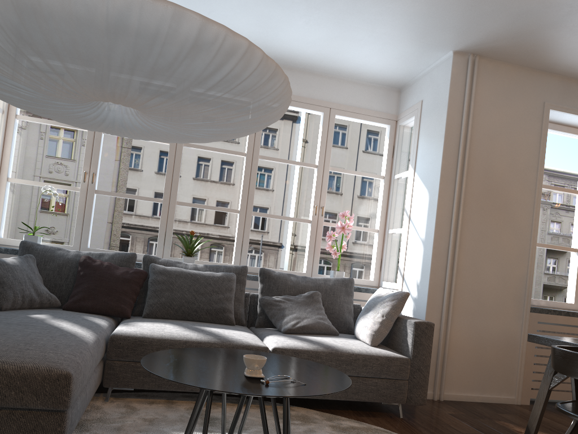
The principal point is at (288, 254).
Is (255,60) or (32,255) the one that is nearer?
(255,60)

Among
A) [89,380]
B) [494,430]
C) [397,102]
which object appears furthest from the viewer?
[397,102]

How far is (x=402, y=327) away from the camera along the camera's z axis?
3463mm

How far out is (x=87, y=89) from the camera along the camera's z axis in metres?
1.79

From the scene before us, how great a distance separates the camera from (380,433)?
9.50 ft

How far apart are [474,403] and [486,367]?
315mm

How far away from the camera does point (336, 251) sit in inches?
181

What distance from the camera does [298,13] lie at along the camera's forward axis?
3.71 meters

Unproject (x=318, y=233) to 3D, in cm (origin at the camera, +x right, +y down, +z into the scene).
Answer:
(28, -20, 474)

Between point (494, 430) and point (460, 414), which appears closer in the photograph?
point (494, 430)

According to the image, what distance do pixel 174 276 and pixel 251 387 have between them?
2.11 meters

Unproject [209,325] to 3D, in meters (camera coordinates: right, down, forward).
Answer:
(-0.55, 0.49, 3.49)

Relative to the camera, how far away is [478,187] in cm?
407

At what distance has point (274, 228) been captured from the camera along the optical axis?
57865mm

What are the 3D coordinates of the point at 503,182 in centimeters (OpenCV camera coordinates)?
(178, -59, 413)

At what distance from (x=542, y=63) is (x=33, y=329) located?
4157mm

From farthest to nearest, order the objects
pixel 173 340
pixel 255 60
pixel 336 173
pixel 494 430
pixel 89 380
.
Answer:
pixel 336 173
pixel 494 430
pixel 173 340
pixel 89 380
pixel 255 60

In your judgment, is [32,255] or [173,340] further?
[32,255]

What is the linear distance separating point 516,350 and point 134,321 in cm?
305

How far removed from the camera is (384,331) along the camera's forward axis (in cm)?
347

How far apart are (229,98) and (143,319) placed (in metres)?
2.06

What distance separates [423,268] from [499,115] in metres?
1.42

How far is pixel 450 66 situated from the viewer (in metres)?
4.05
